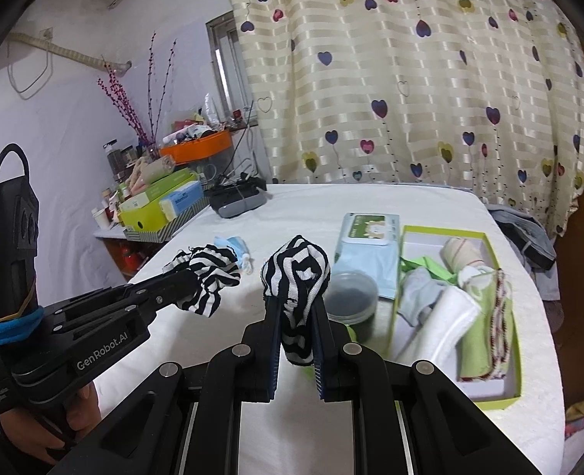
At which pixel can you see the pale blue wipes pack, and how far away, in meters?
(368, 251), 0.279 meters

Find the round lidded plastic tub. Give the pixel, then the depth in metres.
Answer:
(350, 294), 0.241 metres

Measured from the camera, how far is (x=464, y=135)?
545 millimetres

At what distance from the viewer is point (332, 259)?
1.240 ft

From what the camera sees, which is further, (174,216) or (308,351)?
(174,216)

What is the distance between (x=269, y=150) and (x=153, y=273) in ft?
1.680

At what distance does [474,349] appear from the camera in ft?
0.503

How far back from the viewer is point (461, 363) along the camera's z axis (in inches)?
6.84

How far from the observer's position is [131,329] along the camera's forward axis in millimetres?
90

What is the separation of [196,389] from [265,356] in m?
0.028

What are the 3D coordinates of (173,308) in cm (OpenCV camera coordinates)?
(-19.5, 11.5, 34.4)

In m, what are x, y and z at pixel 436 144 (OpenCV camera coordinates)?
(0.476, -0.312, 0.635)

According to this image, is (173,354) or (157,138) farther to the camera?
(157,138)

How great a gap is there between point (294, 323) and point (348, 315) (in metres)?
0.125

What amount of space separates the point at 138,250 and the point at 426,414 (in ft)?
4.218

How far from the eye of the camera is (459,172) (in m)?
0.641

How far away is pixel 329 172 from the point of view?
30.58 inches

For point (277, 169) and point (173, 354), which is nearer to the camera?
point (173, 354)

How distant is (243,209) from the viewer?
59.3 cm

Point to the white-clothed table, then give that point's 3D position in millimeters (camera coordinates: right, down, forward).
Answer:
[429,201], at (316, -84, 477)
